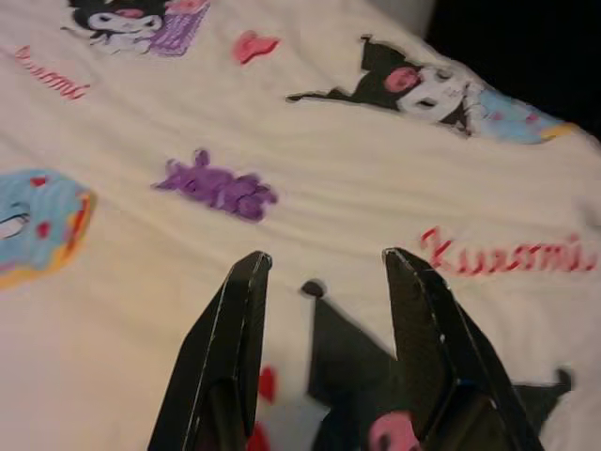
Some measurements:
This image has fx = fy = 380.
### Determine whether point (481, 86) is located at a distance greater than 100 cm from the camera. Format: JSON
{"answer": false}

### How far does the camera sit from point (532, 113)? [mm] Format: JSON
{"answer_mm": 461}

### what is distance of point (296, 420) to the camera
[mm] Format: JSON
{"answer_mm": 261}

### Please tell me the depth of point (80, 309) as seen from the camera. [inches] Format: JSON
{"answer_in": 11.0}

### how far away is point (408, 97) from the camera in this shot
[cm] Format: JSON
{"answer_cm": 48.5}

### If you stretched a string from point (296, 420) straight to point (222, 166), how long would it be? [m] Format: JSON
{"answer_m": 0.253}

